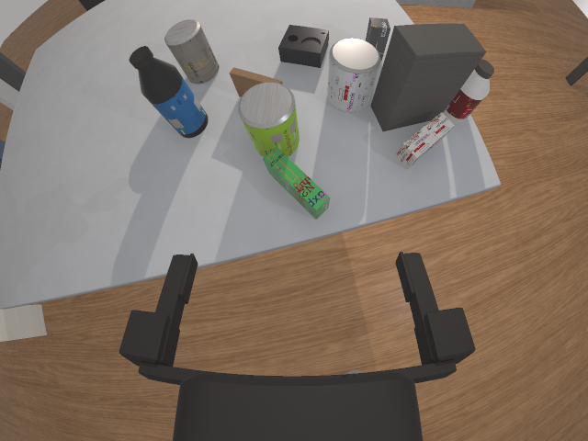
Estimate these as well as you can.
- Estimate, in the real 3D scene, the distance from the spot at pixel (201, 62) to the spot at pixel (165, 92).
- 14.0 centimetres
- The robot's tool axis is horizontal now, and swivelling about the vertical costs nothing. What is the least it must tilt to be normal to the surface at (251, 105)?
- 90 degrees
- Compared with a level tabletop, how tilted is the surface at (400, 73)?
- 90 degrees
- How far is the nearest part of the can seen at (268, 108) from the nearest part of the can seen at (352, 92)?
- 7.6 centimetres
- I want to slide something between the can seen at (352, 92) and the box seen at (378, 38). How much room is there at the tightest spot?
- 6.4 centimetres
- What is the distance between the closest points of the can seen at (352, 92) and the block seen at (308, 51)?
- 4.5 centimetres
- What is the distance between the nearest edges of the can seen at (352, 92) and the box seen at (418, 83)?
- 0.5 centimetres
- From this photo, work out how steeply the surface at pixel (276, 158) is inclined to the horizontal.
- 0 degrees
